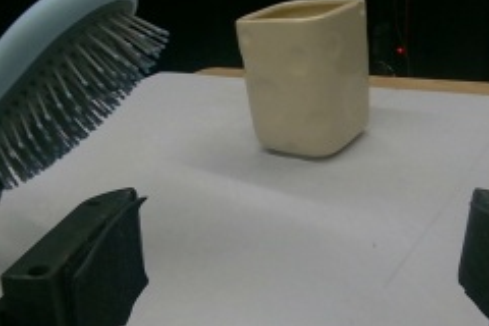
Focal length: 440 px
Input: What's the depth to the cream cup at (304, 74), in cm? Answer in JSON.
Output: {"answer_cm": 31.2}
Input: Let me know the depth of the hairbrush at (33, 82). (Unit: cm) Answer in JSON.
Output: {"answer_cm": 17.2}
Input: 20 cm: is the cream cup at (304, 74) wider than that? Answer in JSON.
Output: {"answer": false}
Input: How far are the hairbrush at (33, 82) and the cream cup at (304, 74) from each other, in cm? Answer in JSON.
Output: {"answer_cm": 18.8}
